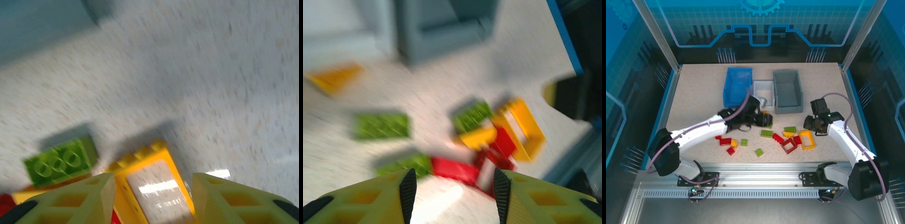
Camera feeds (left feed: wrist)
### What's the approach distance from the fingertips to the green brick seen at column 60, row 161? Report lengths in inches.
2.5 inches

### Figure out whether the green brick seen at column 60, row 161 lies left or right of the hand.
left

